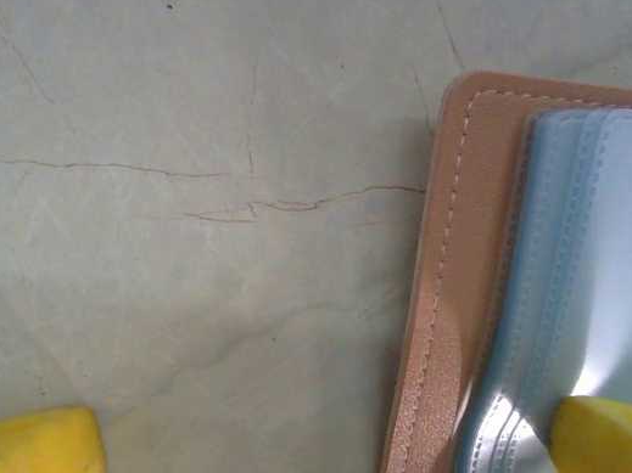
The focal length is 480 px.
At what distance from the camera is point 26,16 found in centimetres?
7.9

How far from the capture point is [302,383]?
91 mm

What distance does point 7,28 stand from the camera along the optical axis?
7.9cm

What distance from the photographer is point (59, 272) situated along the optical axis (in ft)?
0.280

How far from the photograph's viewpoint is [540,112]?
0.246 ft

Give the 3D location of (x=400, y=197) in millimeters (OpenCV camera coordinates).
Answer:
(15, -7, 86)

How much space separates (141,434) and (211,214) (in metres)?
0.045

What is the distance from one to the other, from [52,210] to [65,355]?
0.027 metres

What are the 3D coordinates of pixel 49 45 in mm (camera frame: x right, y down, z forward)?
(-44, -32, 79)

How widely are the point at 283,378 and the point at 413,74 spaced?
0.060 m

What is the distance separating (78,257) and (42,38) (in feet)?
0.122

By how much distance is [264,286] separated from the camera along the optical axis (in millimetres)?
87

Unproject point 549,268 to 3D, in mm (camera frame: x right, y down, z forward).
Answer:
(38, 5, 76)

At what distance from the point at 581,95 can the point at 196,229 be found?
0.069 metres

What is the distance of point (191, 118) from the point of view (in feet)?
0.270

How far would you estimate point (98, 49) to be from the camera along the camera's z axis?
80 millimetres

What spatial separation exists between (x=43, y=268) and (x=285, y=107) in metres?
0.052

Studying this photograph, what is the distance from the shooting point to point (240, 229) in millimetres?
86
